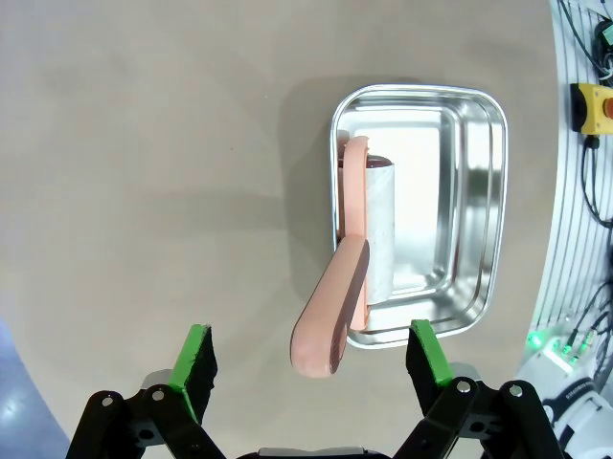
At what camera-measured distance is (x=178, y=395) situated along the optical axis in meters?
0.092

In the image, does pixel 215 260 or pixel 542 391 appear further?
pixel 542 391

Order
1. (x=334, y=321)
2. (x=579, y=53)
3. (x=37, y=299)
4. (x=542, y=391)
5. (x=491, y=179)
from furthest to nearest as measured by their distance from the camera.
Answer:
1. (x=542, y=391)
2. (x=579, y=53)
3. (x=37, y=299)
4. (x=491, y=179)
5. (x=334, y=321)

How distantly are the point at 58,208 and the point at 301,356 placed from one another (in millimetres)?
249

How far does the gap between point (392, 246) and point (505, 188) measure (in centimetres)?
9.3

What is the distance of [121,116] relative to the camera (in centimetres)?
22.7

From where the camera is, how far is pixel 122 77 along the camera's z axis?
0.715 feet

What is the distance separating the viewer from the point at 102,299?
0.892 feet

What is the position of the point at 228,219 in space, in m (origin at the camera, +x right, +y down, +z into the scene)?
(-0.059, -0.012, 0.263)

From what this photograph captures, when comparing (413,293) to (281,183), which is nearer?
(281,183)

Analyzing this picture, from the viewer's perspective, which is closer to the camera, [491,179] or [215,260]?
[491,179]

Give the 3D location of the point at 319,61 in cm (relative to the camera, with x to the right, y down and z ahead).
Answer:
(1.0, -12.7, 23.3)

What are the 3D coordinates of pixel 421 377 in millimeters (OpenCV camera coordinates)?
(41, 50, 111)

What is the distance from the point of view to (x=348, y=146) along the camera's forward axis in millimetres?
205

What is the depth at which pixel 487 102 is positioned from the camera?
201 millimetres

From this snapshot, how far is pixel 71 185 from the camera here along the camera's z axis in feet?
0.780

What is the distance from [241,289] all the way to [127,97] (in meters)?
0.179

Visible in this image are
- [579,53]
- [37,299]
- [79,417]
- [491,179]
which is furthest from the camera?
[579,53]

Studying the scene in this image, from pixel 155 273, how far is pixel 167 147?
0.103 m

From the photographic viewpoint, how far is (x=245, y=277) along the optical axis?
0.280 m

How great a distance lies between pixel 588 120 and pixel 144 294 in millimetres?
621

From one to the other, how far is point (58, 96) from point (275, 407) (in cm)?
35.7

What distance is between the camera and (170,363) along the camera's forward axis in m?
0.300
